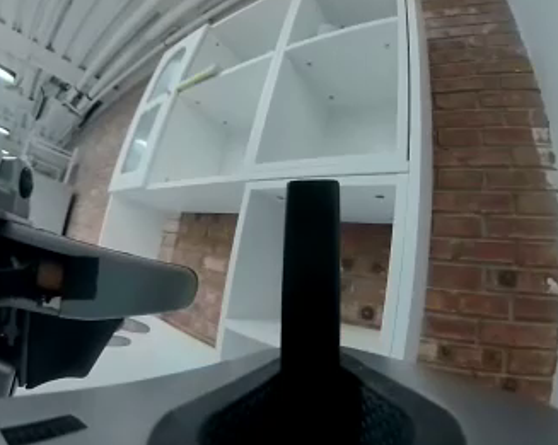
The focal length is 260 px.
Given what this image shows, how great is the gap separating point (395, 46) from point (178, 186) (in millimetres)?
578

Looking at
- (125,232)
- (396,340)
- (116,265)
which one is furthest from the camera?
(125,232)

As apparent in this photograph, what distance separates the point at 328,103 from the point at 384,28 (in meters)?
0.280

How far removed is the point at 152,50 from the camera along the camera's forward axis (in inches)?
68.37

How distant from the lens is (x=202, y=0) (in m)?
1.251

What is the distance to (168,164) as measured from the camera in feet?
2.491

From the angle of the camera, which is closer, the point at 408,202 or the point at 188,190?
the point at 408,202

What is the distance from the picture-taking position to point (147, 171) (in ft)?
2.334

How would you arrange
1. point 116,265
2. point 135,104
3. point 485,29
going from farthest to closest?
point 135,104, point 485,29, point 116,265

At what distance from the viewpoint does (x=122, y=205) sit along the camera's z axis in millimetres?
906

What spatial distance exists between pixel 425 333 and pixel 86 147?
3.831 meters

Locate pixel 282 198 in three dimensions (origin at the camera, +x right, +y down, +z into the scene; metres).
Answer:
(0.006, -0.045, 0.479)

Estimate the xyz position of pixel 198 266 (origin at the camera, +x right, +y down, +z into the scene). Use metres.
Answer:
(-0.308, 0.169, 0.974)

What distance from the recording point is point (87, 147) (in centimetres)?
278.5

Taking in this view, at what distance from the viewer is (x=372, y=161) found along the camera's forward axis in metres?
0.328

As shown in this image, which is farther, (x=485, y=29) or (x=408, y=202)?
(x=485, y=29)

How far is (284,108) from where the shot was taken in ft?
1.728

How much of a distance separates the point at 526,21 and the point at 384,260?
2.675 ft

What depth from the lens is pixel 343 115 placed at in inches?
26.33

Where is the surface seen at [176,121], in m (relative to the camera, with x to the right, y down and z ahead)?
(-0.330, -0.314, 0.766)

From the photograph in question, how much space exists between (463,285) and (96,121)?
400.8cm

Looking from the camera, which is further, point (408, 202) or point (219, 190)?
point (219, 190)

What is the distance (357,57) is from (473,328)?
64.3 centimetres
